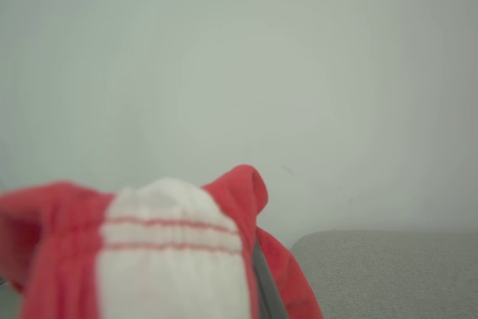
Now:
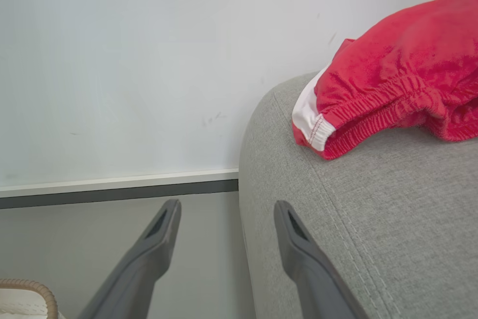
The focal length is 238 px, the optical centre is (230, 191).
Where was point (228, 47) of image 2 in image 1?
[280, 204]
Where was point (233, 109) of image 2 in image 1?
[283, 237]
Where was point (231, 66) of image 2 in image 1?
[282, 214]
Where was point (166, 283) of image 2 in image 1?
out of view
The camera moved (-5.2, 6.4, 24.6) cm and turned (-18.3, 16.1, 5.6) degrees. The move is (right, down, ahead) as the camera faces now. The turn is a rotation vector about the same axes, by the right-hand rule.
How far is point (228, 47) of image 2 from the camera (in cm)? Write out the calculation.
In image 1: (280, 204)
Lens distortion: small
With the camera's turn undone = (280, 204) rotated by (18.3, -16.1, -5.6) degrees = (210, 125)
Disparity in y = 125 − 47 = 78 px
Pixels from centre = 125 − 191 = -66 px
Depth = (focal length × move down − pixels from centre × move ahead) ÷ disparity = (238 × 6.4 − (-66) × 24.6) ÷ 78 = (1523.2 − (-1623.6)) ÷ 78 = 3146.8 ÷ 78 = 40.3 cm
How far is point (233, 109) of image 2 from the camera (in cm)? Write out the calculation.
In image 1: (283, 237)
Lens distortion: small
With the camera's turn undone = (283, 237) rotated by (18.3, -16.1, -5.6) degrees = (215, 158)
Disparity in y = 158 − 109 = 49 px
Pixels from centre = 158 − 191 = -33 px
Depth = (focal length × move down − pixels from centre × move ahead) ÷ disparity = (238 × 6.4 − (-33) × 24.6) ÷ 49 = (1523.2 − (-811.8)) ÷ 49 = 2335 ÷ 49 = 47.7 cm
